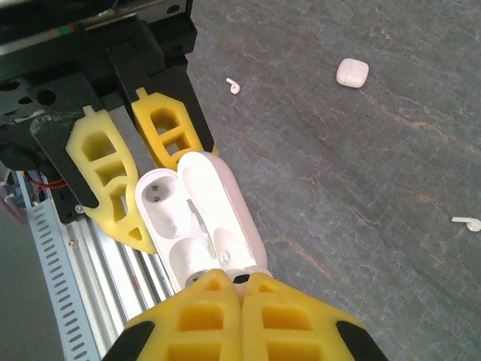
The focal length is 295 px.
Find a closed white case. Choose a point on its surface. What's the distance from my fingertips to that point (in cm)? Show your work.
Where the fingertips would meet: pixel (244, 288), depth ≈ 9.3 cm
Closed white case: pixel (351, 71), depth ≈ 44.6 cm
Ahead = object depth - fingertip depth = 44.6 - 9.3 = 35.3 cm
Right of the fingertips ≈ 16.4 cm
Down from the fingertips ≈ -19.7 cm
Straight-line distance = sqrt(ahead^2 + right^2 + down^2) = sqrt(35.3^2 + 16.4^2 + (-19.7)^2) = 43.6 cm
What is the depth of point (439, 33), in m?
0.478
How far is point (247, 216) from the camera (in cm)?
11.5
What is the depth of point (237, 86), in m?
0.473
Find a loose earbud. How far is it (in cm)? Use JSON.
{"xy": [234, 86], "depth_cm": 47.4}
